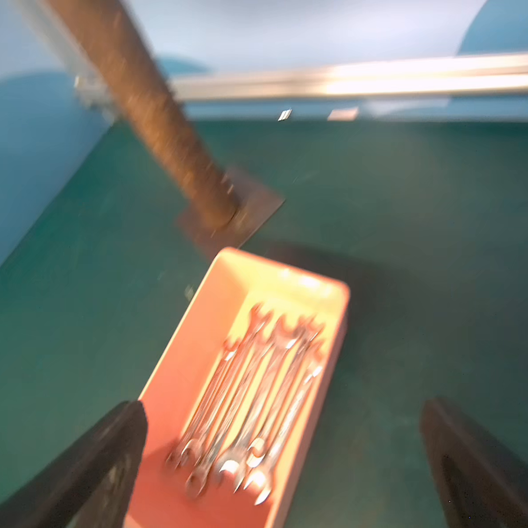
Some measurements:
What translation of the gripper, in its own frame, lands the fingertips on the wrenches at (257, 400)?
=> You'd move 2.5 cm to the left, 19.8 cm down and 17.7 cm forward.
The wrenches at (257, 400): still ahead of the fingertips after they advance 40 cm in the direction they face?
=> no
